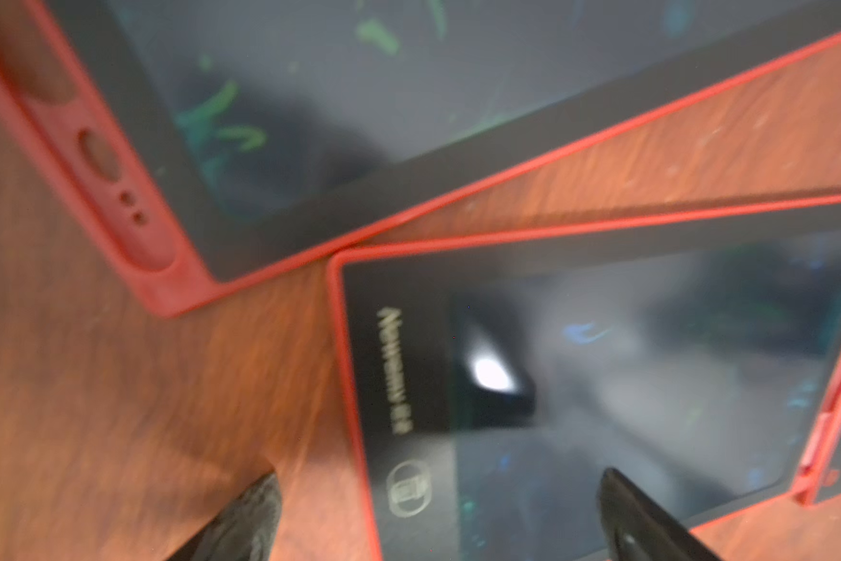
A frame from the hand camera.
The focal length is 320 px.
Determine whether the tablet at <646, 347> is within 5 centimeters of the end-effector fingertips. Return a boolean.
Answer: false
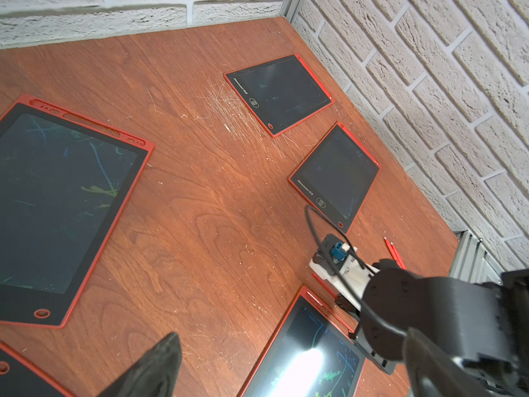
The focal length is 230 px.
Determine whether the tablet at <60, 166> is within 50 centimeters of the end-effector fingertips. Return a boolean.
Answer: true
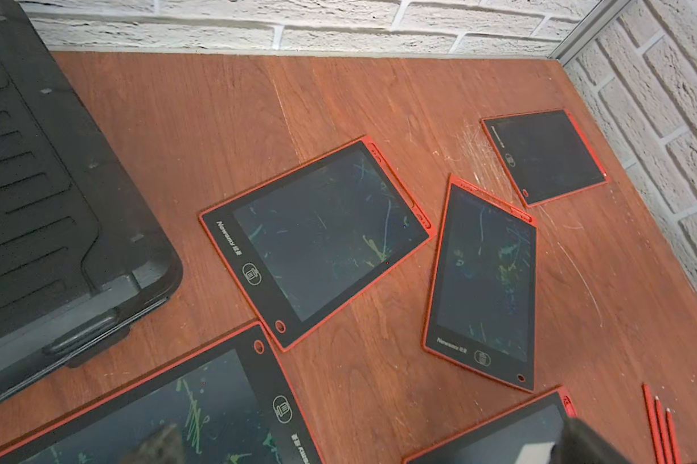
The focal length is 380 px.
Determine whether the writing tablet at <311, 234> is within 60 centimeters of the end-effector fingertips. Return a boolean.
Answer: true
